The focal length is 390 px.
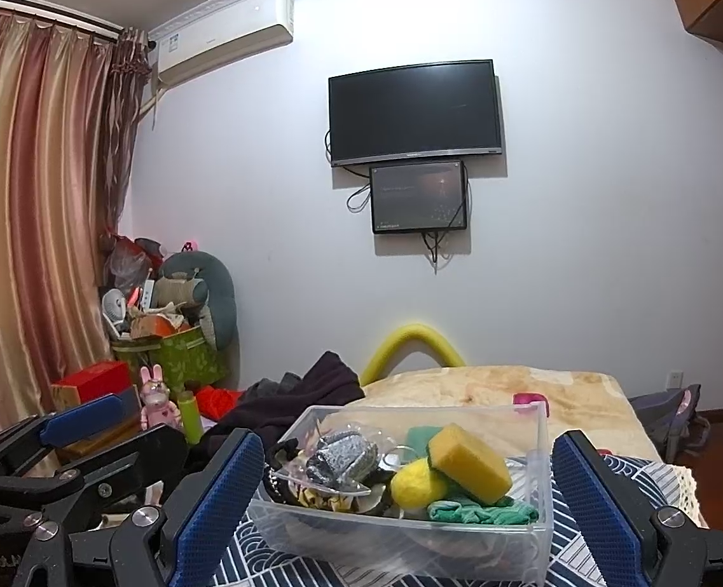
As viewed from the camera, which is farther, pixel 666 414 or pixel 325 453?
pixel 666 414

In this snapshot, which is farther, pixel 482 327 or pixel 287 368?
pixel 287 368

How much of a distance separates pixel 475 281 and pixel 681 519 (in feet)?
5.307

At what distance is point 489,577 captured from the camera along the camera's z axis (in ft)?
0.739

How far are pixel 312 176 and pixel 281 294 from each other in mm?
574

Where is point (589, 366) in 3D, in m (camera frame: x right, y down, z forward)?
(1.009, 0.311, 1.516)

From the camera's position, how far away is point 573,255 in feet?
4.846

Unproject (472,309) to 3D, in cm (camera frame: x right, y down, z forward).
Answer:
(47.3, 6.3, 163.4)

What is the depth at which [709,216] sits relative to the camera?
124.3cm

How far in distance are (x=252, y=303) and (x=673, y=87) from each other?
231.8 centimetres

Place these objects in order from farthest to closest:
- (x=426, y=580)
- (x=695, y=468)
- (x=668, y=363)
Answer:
(x=668, y=363)
(x=695, y=468)
(x=426, y=580)

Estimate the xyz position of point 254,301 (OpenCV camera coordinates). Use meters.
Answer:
(-0.532, 0.033, 1.915)

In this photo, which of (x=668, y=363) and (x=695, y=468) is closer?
(x=695, y=468)

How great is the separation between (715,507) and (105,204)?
3169 millimetres

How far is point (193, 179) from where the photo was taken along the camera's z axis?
192.5 cm

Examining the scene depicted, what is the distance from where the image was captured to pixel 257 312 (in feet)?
6.298

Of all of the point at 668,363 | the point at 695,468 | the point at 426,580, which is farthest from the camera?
the point at 668,363

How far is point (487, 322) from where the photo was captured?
1624 mm

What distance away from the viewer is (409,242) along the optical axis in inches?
65.69

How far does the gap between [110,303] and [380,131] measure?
1568mm

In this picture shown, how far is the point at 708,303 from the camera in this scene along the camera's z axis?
4.256 feet

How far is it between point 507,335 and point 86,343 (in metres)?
1.953

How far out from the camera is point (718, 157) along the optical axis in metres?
1.181
